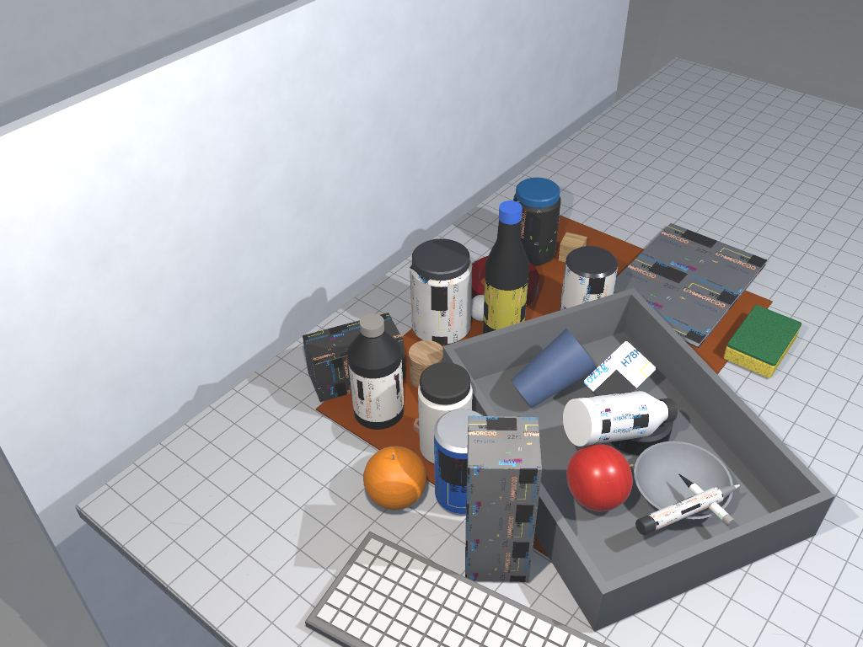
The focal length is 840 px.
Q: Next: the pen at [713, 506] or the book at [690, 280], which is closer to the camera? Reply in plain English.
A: The pen is closest.
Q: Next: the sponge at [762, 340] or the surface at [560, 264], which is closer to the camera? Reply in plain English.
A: The sponge at [762, 340] is closest.
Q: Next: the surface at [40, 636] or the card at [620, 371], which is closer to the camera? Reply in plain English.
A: The card at [620, 371] is closest.
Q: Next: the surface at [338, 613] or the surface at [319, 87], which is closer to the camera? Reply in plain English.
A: The surface at [338, 613] is closest.
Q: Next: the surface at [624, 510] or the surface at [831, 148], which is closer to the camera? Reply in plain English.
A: The surface at [624, 510] is closest.
